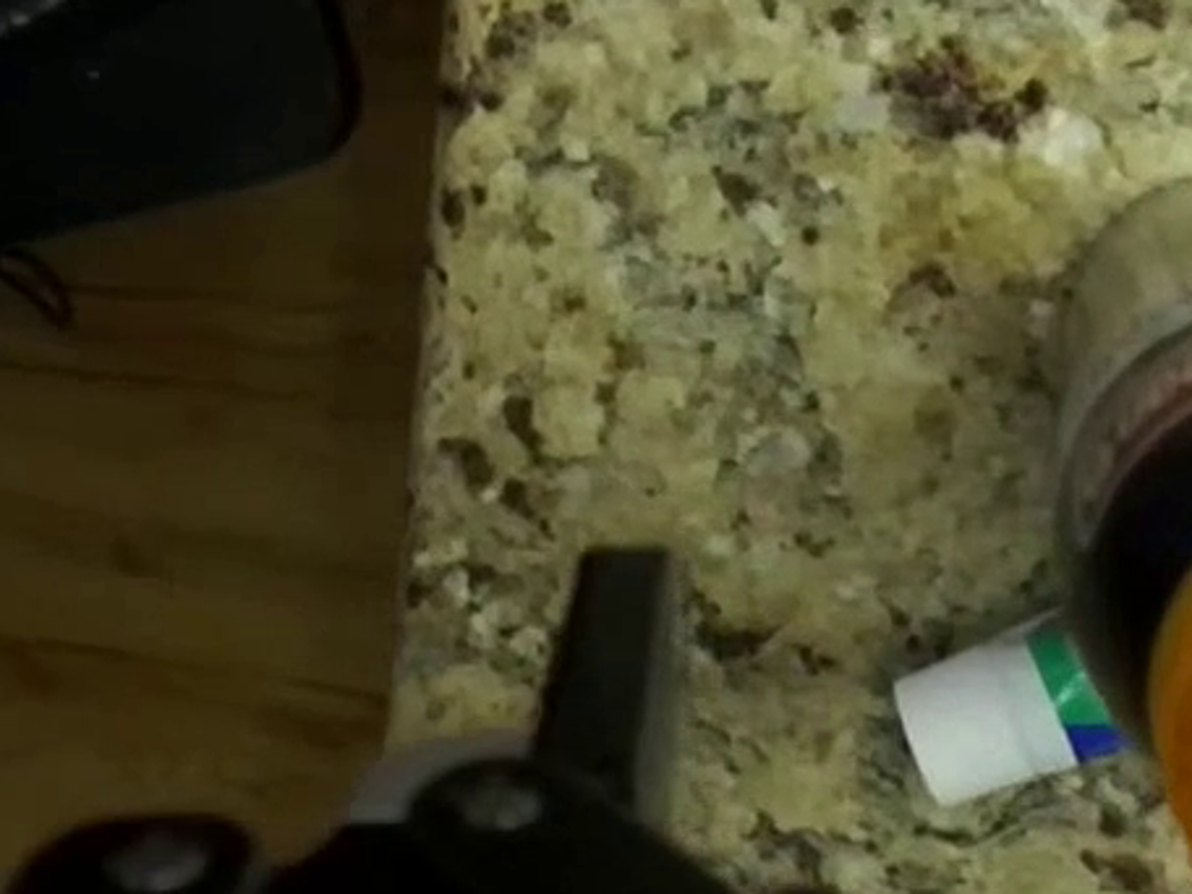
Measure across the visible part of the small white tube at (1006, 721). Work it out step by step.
Actual span ~ 2.4 cm
Edge pixels: (973, 646), (1033, 780)
Span in pixels = sqrt((1033 - 973)**2 + (780 - 646)**2) = 147 px
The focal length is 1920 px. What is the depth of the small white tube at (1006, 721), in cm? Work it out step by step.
Depth = focal length * actual span / span in pixels = 1920 * 2.4 / 147 = 31.3 cm
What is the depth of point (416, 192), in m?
1.179
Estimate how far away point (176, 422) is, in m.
1.225
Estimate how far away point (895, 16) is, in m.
0.320
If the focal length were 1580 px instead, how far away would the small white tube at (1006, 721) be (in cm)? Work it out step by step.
Depth = focal length * actual span / span in pixels = 1580 * 2.4 / 147 = 25.8 cm
